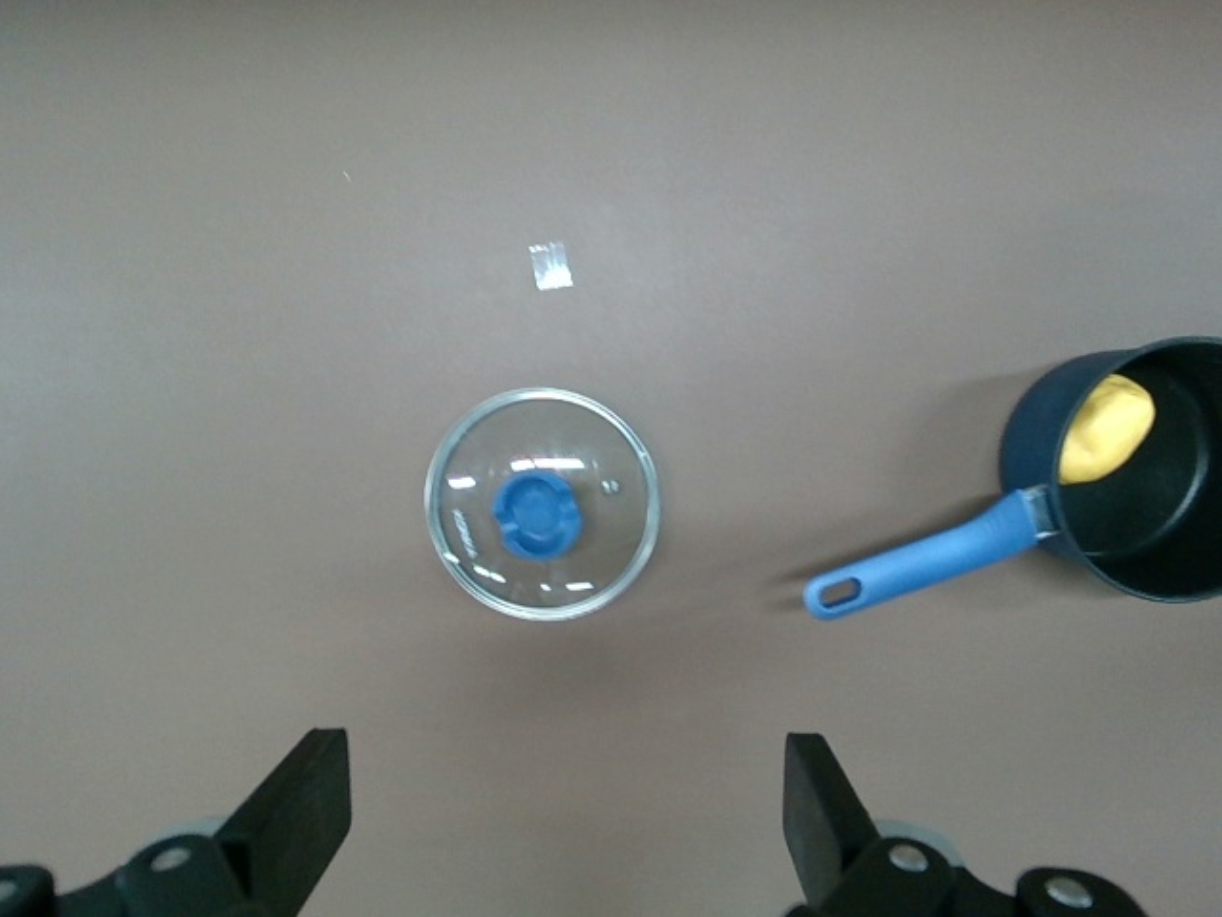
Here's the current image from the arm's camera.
**In normalised coordinates running from -1 at the right edge to +1 at the left edge, is the long blue handle's horizontal coordinate positive or negative?**
Negative.

**If a push sent the blue knob sliding toward the long blue handle, which direction would it head from the camera's viewpoint, right or left?**
Right.

